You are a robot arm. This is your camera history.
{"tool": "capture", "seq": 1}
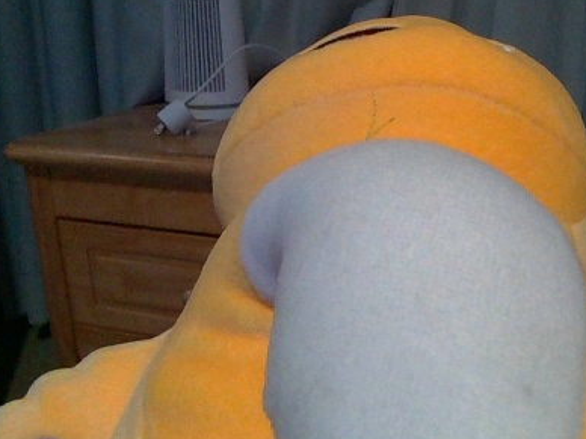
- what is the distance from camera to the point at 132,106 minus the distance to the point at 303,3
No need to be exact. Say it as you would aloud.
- eight inches
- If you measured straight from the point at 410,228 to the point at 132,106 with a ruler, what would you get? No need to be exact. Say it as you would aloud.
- forty-six inches
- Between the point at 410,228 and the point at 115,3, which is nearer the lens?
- the point at 410,228
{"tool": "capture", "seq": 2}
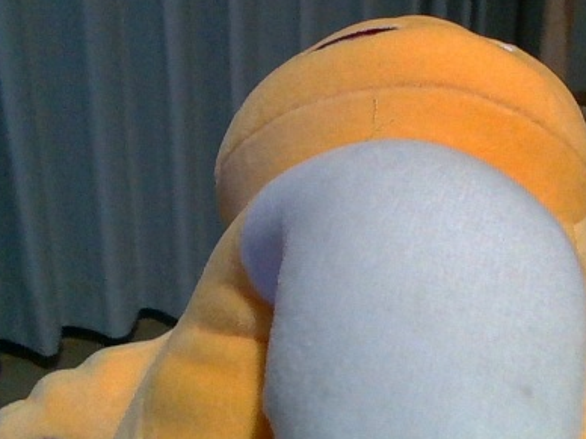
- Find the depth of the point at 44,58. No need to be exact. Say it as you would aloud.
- forty-three inches
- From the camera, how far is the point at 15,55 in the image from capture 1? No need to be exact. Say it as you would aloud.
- forty-eight inches
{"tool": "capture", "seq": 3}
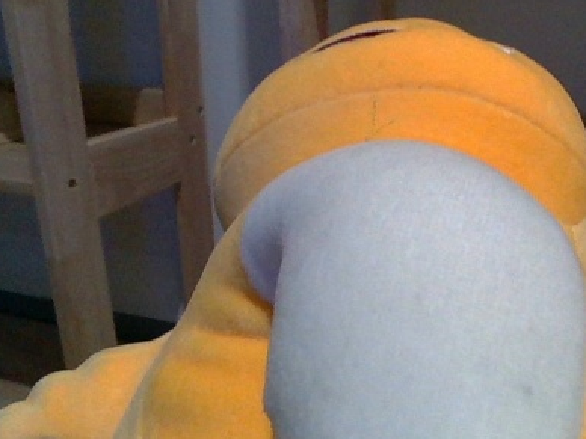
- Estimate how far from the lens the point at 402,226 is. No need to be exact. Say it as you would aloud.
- three inches
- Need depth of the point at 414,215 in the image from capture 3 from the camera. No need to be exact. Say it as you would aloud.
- three inches
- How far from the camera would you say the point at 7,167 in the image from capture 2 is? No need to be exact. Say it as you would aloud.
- forty-three inches
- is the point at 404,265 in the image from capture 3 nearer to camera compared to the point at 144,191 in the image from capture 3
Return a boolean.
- true
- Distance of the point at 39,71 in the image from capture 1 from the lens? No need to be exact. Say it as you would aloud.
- forty-seven inches
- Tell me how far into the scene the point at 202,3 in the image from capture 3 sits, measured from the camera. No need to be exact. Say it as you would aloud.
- thirty inches
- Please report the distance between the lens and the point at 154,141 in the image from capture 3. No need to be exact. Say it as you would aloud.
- twenty-nine inches
